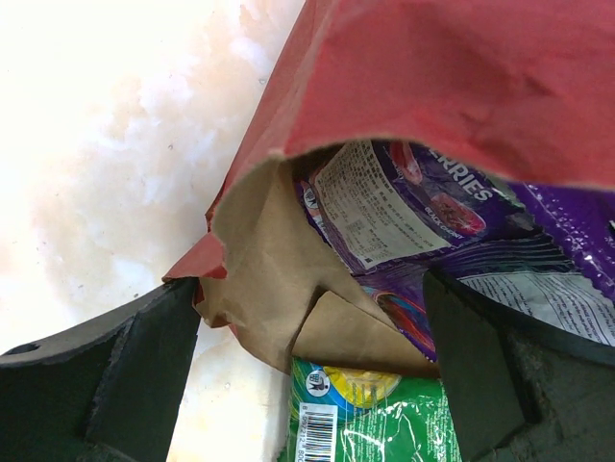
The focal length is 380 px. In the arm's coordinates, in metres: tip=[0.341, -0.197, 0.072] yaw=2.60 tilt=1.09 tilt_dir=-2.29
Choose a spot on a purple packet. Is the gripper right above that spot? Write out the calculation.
Purple packet: at (578, 217)
Where the gripper would land: (284, 285)
Error right in the picture ~ 0.027 m
Error up in the picture ~ 0.008 m
Picture right, in the arm's axes = (cos(yaw), sin(yaw)) = (cos(2.60), sin(2.60)) = (-0.857, 0.516)
Picture up, in the arm's axes = (-sin(yaw), cos(yaw)) = (-0.516, -0.857)
Move = error right * picture right + error up * picture up = 0.027 * (-0.857, 0.516) + 0.008 * (-0.516, -0.857) = (-0.027, 0.007) m
New position = tip + move = (0.341, -0.197) + (-0.027, 0.007) = (0.314, -0.190) m
Length of the move = sqrt((-0.027)**2 + 0.007**2) = 0.028 m
Lined up (within 0.02 m)? 0.028 >= 0.02, so no
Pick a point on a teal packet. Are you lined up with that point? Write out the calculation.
Teal packet: at (351, 416)
Where the gripper would land: (284, 285)
Error right in the picture ~ 0.027 m
Error up in the picture ~ -0.061 m
Picture right, in the arm's axes = (cos(yaw), sin(yaw)) = (cos(2.60), sin(2.60)) = (-0.857, 0.516)
Picture up, in the arm's axes = (-sin(yaw), cos(yaw)) = (-0.516, -0.857)
Move = error right * picture right + error up * picture up = 0.027 * (-0.857, 0.516) + (-0.061) * (-0.516, -0.857) = (0.008, 0.066) m
New position = tip + move = (0.341, -0.197) + (0.008, 0.066) = (0.349, -0.131) m
Length of the move = sqrt(0.008**2 + 0.066**2) = 0.066 m
Lined up (within 0.02 m)? 0.066 >= 0.02, so no
